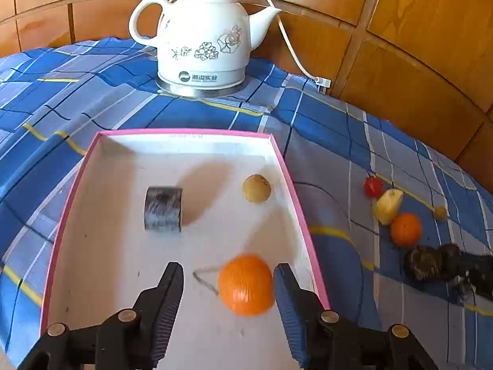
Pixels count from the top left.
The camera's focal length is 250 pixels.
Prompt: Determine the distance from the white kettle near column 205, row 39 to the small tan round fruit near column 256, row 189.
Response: Roughly 22.7cm.

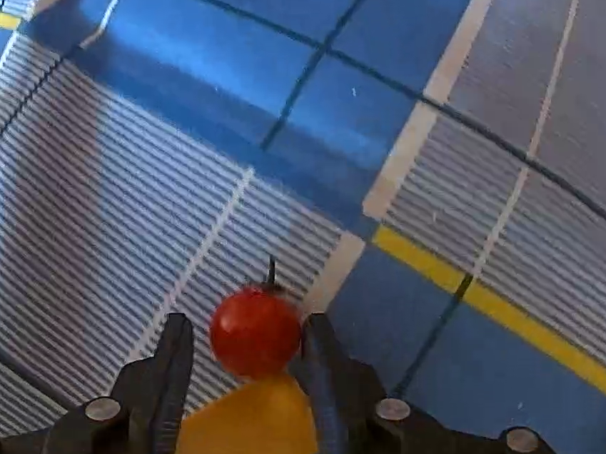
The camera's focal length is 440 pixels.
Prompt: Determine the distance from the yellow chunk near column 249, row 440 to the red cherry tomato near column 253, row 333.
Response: Roughly 2.8cm.

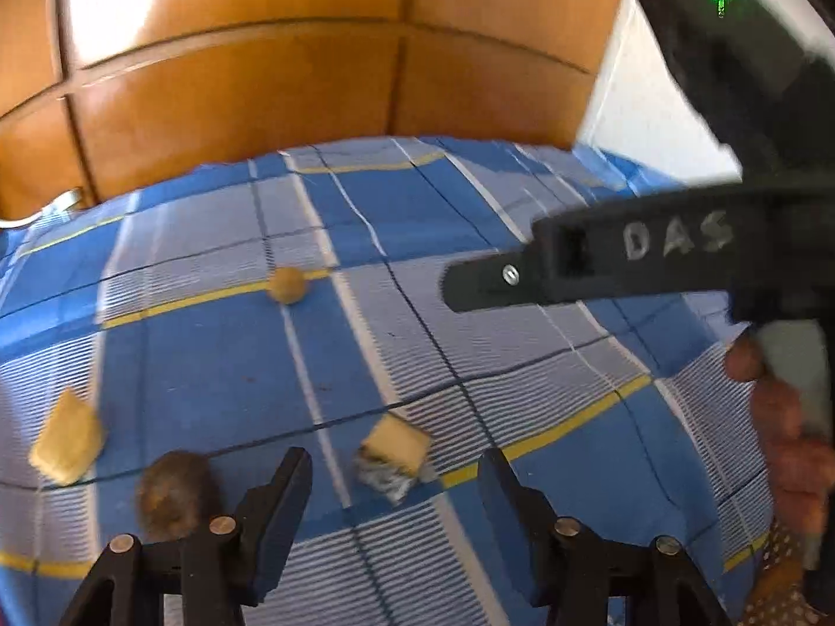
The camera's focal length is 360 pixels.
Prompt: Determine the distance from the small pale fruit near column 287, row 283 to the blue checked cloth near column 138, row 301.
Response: Roughly 11.3cm.

